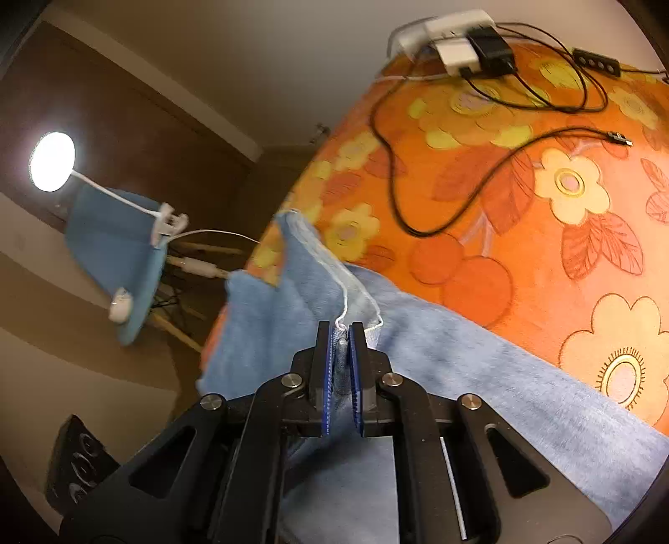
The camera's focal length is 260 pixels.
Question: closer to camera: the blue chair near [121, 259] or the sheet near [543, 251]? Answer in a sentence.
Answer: The sheet is closest.

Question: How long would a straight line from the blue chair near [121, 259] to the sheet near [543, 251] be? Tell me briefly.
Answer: Approximately 44.5 inches.

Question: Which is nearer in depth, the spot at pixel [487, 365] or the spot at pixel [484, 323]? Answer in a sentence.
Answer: The spot at pixel [487, 365] is closest.

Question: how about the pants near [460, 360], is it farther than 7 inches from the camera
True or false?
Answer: False.

